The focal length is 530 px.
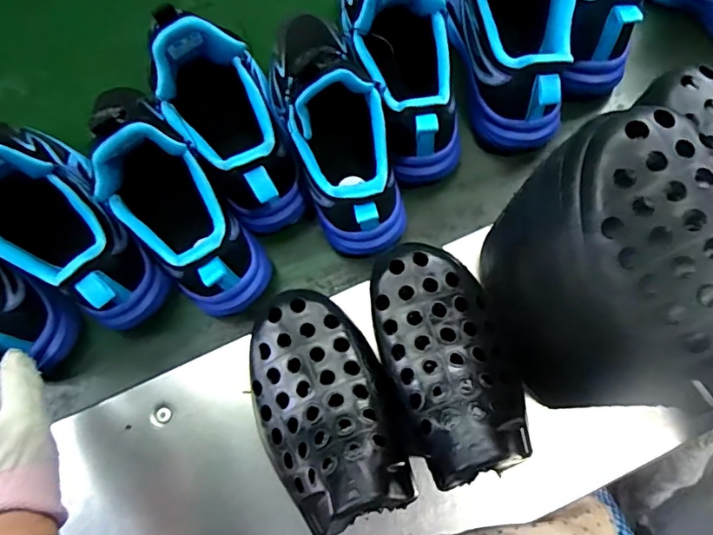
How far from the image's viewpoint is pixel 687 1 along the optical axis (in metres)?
0.53

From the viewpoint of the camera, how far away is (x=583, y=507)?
41.9 cm

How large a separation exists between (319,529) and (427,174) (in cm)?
31.3

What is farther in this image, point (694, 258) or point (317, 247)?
point (317, 247)

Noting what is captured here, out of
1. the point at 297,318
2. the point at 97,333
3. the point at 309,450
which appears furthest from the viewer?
the point at 97,333

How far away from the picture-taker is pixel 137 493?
1.403 ft

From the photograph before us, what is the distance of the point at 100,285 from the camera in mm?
402

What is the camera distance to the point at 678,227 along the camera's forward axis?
248mm

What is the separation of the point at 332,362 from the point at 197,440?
19.4 cm

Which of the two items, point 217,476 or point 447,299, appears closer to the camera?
point 447,299

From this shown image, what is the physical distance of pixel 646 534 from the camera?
0.56 m

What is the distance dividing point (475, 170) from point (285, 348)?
0.948 feet

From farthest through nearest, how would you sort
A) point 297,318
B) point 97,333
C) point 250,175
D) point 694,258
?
point 97,333 → point 250,175 → point 297,318 → point 694,258

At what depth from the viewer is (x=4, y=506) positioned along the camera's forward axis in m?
0.31

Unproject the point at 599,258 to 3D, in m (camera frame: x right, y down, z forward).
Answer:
(0.129, -0.005, 0.272)

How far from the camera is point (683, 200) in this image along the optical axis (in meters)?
0.25

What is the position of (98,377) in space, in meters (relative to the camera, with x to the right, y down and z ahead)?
(-0.228, 0.100, 0.487)

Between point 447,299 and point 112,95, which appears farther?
point 112,95

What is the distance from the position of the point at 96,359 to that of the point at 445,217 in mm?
341

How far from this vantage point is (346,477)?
0.27 meters

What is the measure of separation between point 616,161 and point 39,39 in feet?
2.88

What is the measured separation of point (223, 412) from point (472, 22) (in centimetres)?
39.7

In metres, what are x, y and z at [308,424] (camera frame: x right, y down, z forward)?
(-0.027, 0.092, 0.304)
